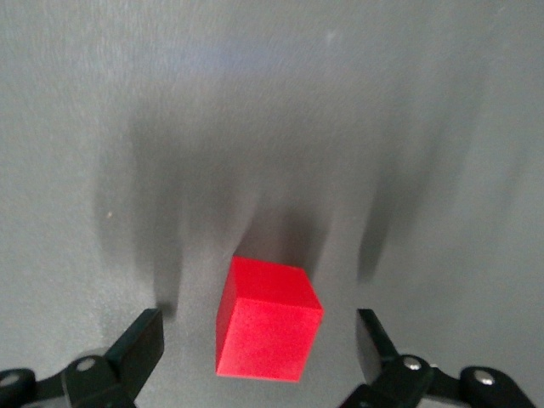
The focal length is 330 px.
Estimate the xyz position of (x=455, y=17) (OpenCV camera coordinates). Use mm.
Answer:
(76, -79, 137)

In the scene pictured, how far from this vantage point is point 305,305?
0.410 ft

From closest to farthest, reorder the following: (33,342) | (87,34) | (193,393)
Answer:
(87,34)
(33,342)
(193,393)

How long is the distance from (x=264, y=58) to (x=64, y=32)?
0.073 m

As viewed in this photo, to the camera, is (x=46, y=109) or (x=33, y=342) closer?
(x=46, y=109)

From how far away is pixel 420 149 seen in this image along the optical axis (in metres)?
0.151

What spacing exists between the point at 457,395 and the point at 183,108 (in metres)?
0.135

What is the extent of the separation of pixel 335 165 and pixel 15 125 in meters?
0.127

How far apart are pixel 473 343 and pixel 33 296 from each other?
229 millimetres

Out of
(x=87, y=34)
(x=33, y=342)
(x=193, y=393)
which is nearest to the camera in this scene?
(x=87, y=34)

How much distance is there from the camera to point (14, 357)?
0.147 meters

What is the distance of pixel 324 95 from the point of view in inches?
5.41

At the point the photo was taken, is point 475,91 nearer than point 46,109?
No

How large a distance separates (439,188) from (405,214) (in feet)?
0.068

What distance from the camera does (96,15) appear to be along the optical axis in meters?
0.117

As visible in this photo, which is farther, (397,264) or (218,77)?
(397,264)

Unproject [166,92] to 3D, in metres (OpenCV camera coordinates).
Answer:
(-0.042, -0.044, 0.128)

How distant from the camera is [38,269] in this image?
0.139 m

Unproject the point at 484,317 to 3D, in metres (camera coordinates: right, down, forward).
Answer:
(0.120, 0.064, 0.186)

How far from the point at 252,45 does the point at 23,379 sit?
0.136 meters

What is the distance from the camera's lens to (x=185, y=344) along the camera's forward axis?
6.28 inches

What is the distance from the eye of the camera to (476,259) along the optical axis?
174 mm

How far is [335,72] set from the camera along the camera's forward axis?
0.445 ft
